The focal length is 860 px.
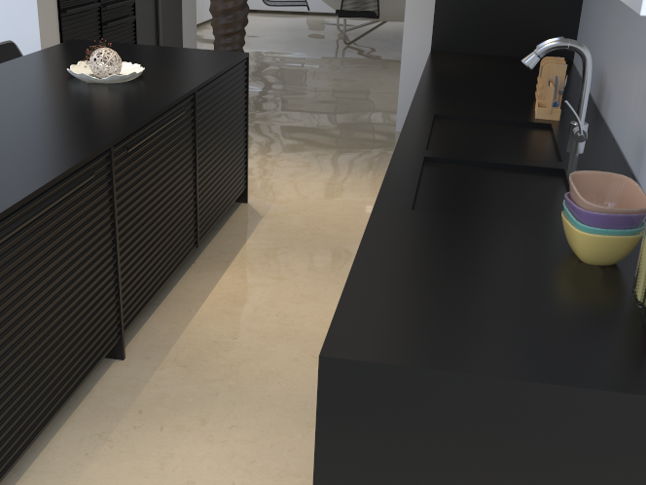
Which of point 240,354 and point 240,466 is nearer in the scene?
point 240,466

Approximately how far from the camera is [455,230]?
2.32m

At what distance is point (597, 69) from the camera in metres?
4.01

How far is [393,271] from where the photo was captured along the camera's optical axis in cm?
205

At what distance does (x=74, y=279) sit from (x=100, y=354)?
0.40m

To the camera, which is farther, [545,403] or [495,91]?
[495,91]

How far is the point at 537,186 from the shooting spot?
2783 mm

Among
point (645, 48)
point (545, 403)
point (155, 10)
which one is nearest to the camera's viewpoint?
point (545, 403)

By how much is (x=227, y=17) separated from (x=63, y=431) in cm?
635

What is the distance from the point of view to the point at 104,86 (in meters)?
3.79

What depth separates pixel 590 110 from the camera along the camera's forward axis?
3.78 metres

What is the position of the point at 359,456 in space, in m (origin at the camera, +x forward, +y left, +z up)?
(1.72, -0.07, -0.43)

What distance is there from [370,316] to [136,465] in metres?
1.23

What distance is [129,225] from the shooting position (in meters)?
3.25

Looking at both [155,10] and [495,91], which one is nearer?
[495,91]

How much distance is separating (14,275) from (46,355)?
346 mm

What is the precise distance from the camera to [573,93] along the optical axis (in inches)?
161

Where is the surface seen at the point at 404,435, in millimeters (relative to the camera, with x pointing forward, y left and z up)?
(1684, -160, -381)

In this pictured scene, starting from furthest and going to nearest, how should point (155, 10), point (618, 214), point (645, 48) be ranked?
point (155, 10) → point (645, 48) → point (618, 214)

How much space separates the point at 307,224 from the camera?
4752mm

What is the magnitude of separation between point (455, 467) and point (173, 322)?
211 cm

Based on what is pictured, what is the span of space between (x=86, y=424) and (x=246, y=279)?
1299 millimetres

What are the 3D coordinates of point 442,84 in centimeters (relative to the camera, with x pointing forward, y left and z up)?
(417, -57, 76)
